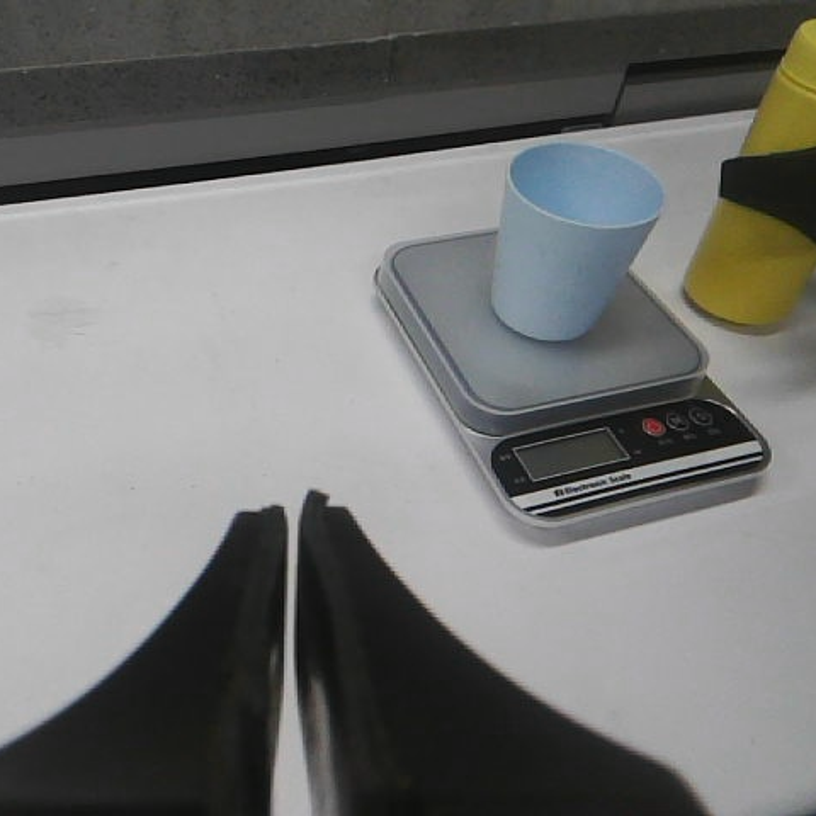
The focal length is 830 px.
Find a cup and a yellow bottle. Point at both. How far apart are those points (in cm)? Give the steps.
Cup: pixel (582, 208), depth ≈ 44.3 cm
Yellow bottle: pixel (752, 264), depth ≈ 48.6 cm
Offset in the image plane ≈ 11.5 cm
Depth offset = 48.6 − 44.3 = 4.3 cm
Distance = √(offset in the image plane² + depth offset²) = √(11.5² + 4.3²) = 12.3 cm
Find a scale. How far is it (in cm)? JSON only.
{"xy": [600, 424], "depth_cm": 42.8}
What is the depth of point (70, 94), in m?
0.535
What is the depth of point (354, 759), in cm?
7.0
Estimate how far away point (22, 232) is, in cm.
55.9
